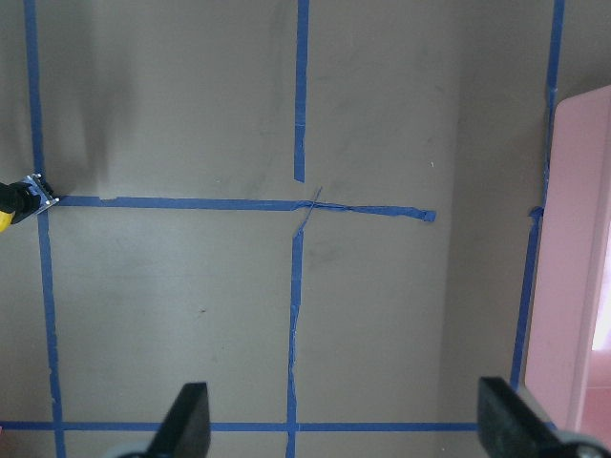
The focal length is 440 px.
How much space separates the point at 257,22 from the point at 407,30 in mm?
137

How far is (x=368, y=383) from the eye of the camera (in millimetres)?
468

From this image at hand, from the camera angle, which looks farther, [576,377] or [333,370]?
[333,370]

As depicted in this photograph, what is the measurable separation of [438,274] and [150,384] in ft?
1.04

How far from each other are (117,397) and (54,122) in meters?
0.28

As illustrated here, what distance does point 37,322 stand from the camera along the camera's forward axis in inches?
17.43

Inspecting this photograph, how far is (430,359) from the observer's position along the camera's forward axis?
0.47 meters

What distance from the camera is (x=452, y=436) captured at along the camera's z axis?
1.584 ft

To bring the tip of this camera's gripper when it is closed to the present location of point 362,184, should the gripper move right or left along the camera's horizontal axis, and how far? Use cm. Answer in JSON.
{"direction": "right", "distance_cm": 4.1}

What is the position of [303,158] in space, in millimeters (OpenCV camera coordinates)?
(-4, -67, 424)

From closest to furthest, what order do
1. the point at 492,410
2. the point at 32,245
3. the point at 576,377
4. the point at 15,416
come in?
1. the point at 492,410
2. the point at 576,377
3. the point at 32,245
4. the point at 15,416

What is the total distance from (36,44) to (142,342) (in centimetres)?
29.6

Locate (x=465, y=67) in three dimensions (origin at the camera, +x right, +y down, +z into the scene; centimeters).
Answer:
(14.7, -15.1, 41.4)

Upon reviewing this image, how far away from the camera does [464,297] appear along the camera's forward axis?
1.493 ft

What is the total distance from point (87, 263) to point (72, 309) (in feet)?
0.17

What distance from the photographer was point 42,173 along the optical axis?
16.39 inches

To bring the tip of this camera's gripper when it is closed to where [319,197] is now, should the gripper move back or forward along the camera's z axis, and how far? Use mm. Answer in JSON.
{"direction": "forward", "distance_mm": 271}

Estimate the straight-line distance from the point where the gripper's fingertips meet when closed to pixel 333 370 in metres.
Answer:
0.32

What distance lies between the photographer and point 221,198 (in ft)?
1.40

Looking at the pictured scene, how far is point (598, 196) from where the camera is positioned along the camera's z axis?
0.35 m

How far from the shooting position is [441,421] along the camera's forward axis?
479 mm

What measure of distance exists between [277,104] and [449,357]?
0.31 metres

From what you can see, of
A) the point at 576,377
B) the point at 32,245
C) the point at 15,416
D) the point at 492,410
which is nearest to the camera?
the point at 492,410

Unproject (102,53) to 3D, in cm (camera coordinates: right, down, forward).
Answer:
(-18.5, -15.8, 39.9)

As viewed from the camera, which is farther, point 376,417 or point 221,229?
point 376,417

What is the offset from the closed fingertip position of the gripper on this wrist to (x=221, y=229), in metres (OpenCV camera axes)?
(-0.095, -0.057, 0.273)

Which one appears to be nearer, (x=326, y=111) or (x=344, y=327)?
(x=326, y=111)
